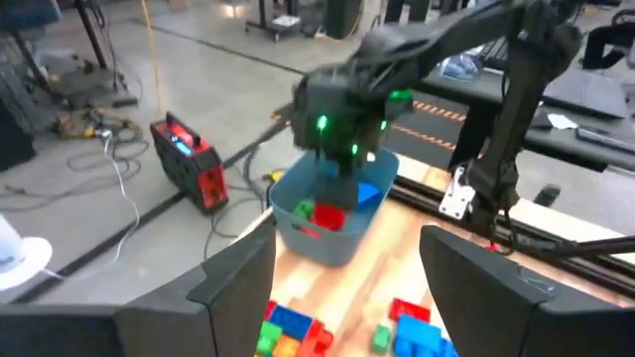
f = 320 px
- Let me know the length of the blue block at <294, 321>.
a) 17.2 centimetres
b) 8.6 centimetres
c) 12.2 centimetres
d) 6.1 centimetres
- d
- What's the actual width across the blue block at <294, 321>?
a) 3.5 centimetres
b) 2.4 centimetres
- a
- What is the depth value of the small green studded plastic brick at <382, 341>?
a) 47.4 centimetres
b) 23.7 centimetres
c) 190.3 centimetres
d) 95.0 centimetres
- a
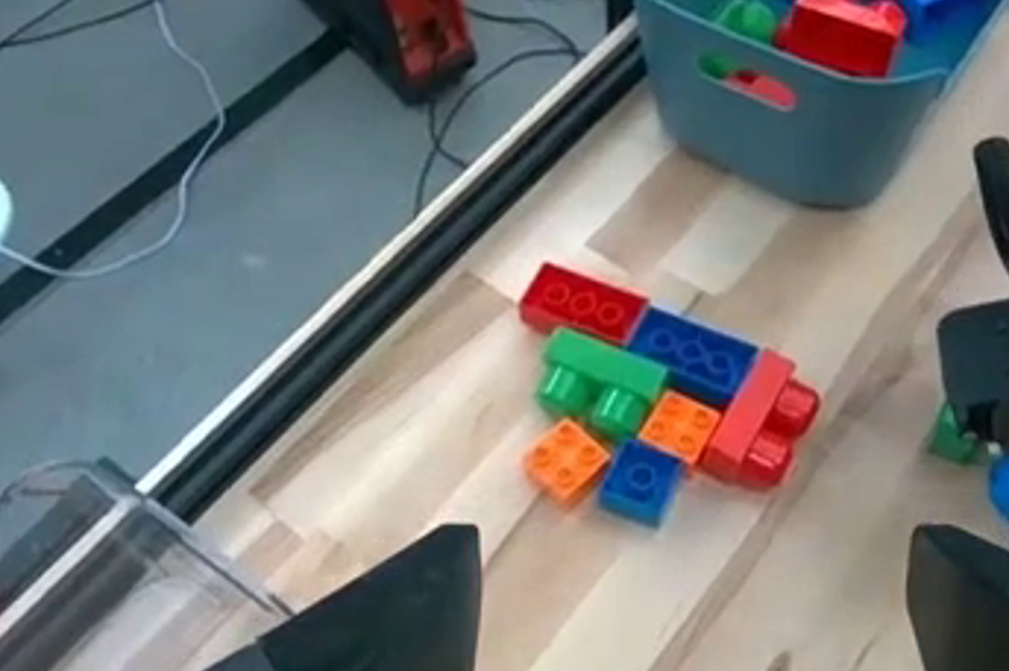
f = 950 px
- What is the depth value of the blue brick at <705, 358>?
a) 49.2 centimetres
b) 87.5 centimetres
- a
